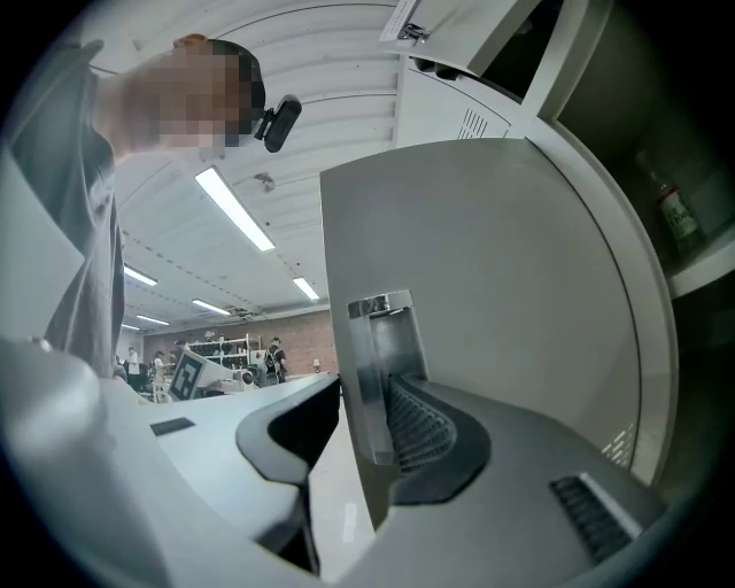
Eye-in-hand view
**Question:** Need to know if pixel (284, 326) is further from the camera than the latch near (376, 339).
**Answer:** Yes

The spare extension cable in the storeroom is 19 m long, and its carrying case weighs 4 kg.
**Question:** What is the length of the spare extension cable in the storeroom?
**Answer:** 19 m

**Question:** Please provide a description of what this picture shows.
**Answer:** A fisheye view shows a gripper with dark-padded jaws at the handle of a grey cabinet door, with a person wearing a cap at the left and a large room with other people in the background.

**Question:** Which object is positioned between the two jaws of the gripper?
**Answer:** The metal door handle

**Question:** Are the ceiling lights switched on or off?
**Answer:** The ceiling lights are switched on.

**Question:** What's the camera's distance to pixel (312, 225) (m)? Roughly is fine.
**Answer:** I'd say 2.3 meters.

